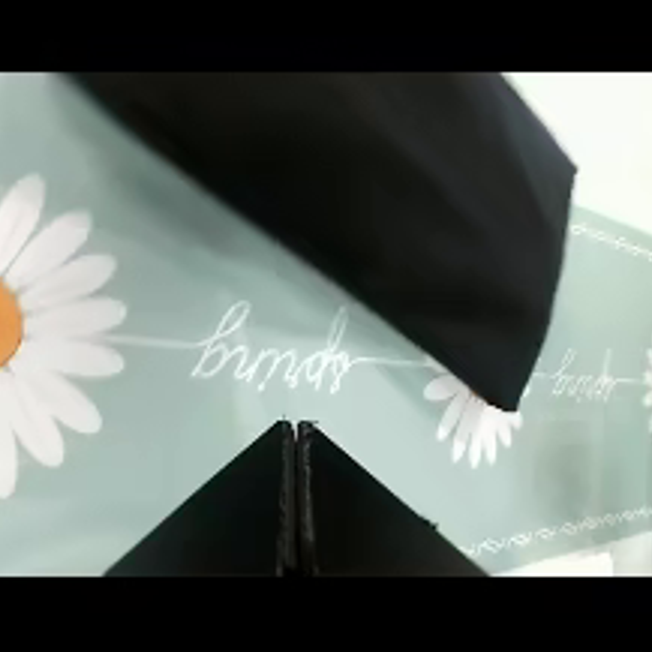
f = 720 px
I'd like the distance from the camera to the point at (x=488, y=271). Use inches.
17 inches
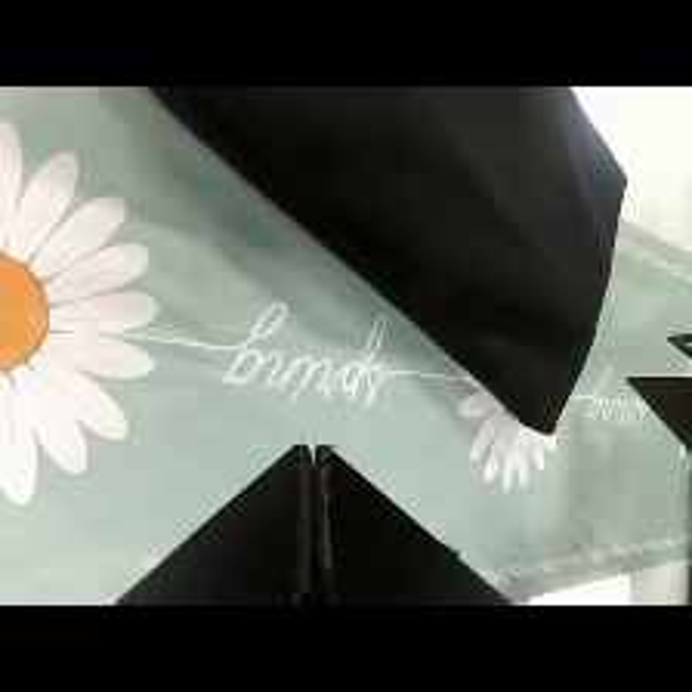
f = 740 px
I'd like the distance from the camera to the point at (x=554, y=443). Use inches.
19 inches
